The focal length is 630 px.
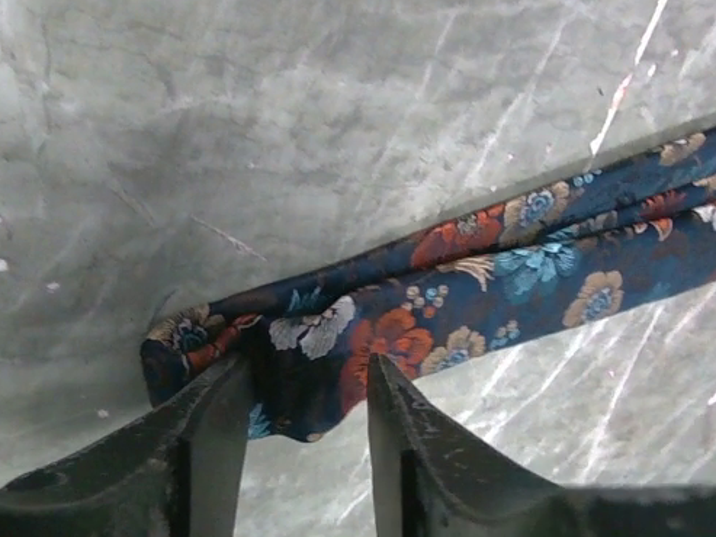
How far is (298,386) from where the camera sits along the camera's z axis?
0.517 feet

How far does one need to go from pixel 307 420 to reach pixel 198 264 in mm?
53

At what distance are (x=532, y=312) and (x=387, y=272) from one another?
0.167 feet

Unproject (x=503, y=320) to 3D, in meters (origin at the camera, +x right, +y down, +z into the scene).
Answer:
(0.042, 0.015, 0.182)

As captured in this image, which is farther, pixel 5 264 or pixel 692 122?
pixel 692 122

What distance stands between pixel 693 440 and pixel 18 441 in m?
0.322

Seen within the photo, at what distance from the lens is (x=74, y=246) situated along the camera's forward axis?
0.122 meters

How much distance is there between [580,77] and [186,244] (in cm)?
11.2

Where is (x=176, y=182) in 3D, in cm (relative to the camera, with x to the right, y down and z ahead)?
(-3.7, -1.7, 12.7)

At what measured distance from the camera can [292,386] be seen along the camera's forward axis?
6.17 inches

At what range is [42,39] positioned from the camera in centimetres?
10.4

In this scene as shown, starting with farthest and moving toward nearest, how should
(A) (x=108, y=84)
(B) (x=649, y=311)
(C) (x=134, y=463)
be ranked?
1. (B) (x=649, y=311)
2. (A) (x=108, y=84)
3. (C) (x=134, y=463)

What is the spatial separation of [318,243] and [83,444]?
0.073 m

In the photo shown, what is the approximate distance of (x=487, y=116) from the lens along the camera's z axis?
0.160m

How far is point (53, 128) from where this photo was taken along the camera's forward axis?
11.1 centimetres

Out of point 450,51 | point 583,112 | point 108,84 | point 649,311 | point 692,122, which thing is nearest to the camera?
point 108,84

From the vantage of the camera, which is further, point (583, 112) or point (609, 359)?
point (609, 359)

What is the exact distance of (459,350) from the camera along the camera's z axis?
179mm

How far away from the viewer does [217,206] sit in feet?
0.439

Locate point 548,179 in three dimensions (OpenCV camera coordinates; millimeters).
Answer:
(54, -25, 182)

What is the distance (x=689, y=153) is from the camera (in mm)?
203

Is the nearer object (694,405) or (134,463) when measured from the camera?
(134,463)

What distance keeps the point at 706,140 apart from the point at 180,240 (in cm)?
16.9
